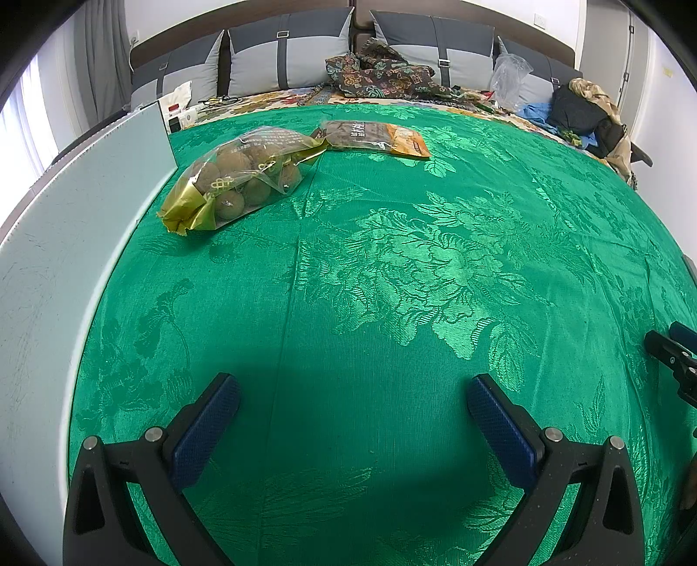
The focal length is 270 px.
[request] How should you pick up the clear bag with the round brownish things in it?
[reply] Grip it gently but securely so that the thin plastic doesn't tear and the contents aren't crushed.
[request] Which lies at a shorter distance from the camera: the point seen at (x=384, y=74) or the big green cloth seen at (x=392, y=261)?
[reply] big green cloth
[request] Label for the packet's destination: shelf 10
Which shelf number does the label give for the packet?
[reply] The label gives shelf 10.
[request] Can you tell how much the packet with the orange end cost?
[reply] No, the photo doesn't show what that packet cost.
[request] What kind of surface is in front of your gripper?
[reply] It is a surface covered with a shiny green cloth that has a floral pattern.
